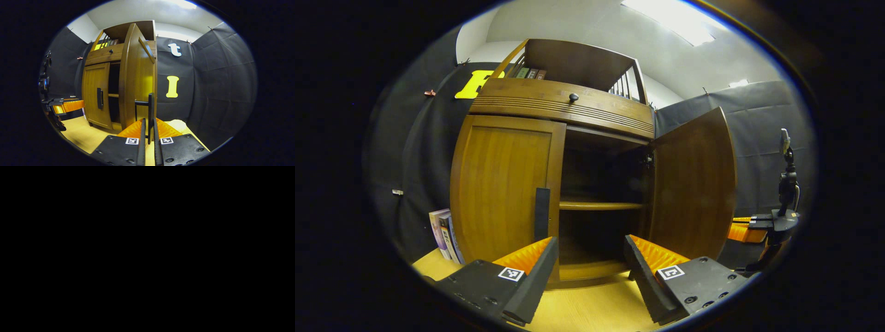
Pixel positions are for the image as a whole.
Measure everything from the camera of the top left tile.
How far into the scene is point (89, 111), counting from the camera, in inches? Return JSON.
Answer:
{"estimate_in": 15}
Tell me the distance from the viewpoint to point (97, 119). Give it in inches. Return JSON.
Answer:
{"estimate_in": 15}
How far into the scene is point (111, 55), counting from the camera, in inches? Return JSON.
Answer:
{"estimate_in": 16}
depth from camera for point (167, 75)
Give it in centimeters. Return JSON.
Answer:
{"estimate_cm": 92}
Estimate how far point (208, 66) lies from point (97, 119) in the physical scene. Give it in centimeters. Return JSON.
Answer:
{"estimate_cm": 125}
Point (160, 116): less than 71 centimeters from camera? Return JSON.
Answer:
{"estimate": false}
